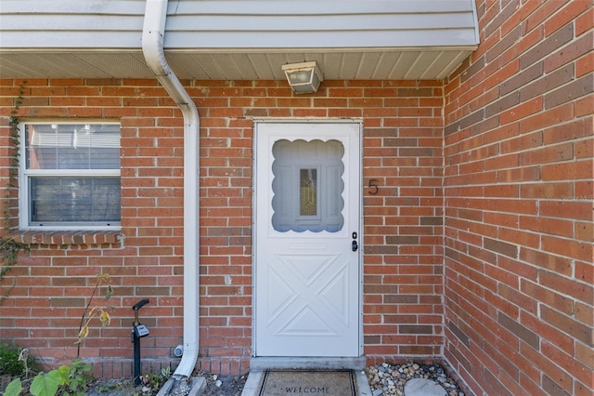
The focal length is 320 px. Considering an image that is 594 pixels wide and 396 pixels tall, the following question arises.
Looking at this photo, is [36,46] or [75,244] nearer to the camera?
[36,46]

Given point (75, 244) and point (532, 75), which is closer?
point (532, 75)

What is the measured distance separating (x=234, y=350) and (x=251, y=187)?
1412mm

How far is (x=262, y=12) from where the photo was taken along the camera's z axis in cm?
210

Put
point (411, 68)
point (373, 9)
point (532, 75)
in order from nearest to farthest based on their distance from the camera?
1. point (532, 75)
2. point (373, 9)
3. point (411, 68)

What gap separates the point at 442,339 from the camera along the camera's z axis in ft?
8.93

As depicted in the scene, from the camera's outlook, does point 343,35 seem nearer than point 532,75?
No

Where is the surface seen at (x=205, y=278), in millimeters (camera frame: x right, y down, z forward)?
(-782, 687, 2729)

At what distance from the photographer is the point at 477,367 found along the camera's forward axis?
2201 millimetres

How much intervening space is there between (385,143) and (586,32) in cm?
147

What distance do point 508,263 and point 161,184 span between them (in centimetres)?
258

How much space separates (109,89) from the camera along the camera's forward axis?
2707mm

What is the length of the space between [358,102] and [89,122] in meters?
2.34

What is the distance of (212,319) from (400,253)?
1.71 m

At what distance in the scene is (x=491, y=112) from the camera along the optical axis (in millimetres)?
2027

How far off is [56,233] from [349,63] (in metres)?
2.74

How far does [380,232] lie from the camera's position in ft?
8.91

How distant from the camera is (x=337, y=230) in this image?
2826 millimetres

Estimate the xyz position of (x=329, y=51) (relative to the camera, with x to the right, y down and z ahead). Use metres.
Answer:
(0.22, -0.97, 2.12)

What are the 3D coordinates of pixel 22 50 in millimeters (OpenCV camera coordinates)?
(-1830, -982, 2129)

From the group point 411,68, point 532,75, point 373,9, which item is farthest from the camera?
point 411,68

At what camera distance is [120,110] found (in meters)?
2.71

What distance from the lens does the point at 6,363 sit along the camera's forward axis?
262 centimetres
